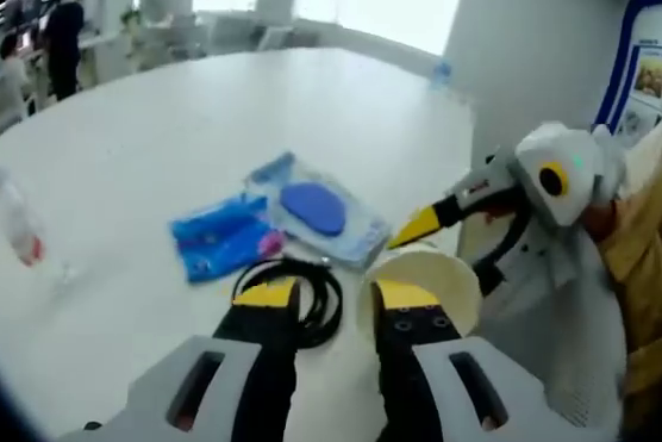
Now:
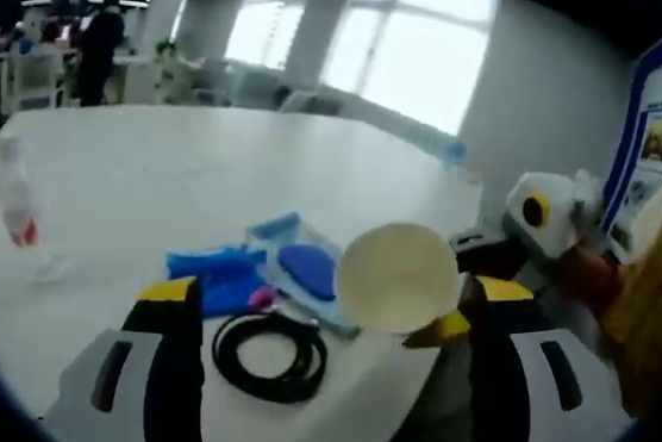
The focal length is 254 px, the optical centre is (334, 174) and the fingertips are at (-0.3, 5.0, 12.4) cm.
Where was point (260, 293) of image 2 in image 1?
[268, 240]
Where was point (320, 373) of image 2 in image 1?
[339, 311]
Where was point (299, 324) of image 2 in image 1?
[312, 265]
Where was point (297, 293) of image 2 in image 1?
[303, 233]
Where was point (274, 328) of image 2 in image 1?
[287, 272]
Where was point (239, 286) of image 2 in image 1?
[246, 236]
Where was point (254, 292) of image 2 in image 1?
[261, 240]
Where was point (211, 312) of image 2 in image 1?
[225, 269]
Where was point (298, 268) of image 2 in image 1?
[300, 208]
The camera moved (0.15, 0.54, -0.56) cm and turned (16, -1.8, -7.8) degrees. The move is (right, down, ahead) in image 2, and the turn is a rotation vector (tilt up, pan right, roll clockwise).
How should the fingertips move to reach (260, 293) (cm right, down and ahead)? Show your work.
In image 1: (268, 240)
Lens distortion: too large to triangulate
Depth by eye ≈ 26.7 cm
Right of the camera ≈ -8.7 cm
Down from the camera ≈ 14.0 cm
From the fingertips = (right, down, depth) − fingertips = (-8.7, 14.0, 26.7) − (-0.3, 5.0, 12.4) = (-8.4, 9.0, 14.3) cm
If I closed now, would that point be between the fingertips? no
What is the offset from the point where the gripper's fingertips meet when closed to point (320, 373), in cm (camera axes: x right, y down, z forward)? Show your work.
In image 1: (339, 311)
Lens distortion: too large to triangulate
Depth by eye ≈ 19.1 cm
Right of the camera ≈ -1.3 cm
Down from the camera ≈ 19.4 cm
From the fingertips = (right, down, depth) − fingertips = (-1.3, 19.4, 19.1) − (-0.3, 5.0, 12.4) = (-1.0, 14.4, 6.7) cm
If I closed now, would that point be between the fingertips? no
